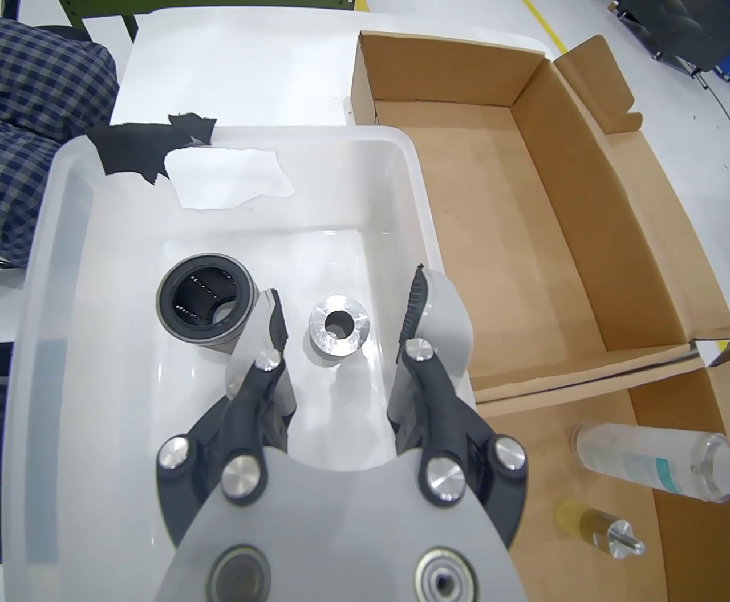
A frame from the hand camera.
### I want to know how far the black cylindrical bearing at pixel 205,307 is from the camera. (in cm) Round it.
Around 19 cm.

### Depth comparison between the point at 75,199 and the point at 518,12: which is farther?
The point at 518,12.

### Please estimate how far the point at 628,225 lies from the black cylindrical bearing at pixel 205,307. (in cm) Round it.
Around 35 cm.

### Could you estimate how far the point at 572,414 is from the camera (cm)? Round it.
Around 22 cm.

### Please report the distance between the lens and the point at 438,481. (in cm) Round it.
Around 5 cm.

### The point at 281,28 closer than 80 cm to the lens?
Yes.

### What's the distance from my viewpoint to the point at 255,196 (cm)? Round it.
Around 20 cm.

